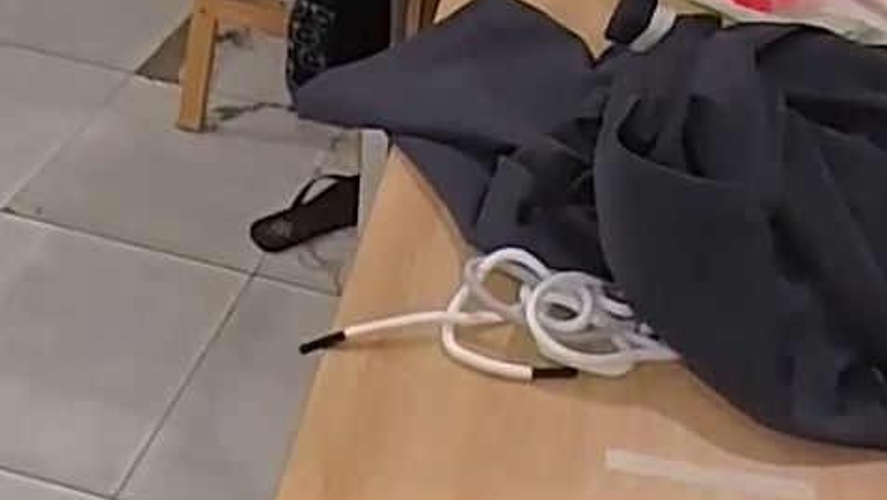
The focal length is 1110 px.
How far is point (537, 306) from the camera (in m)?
0.550
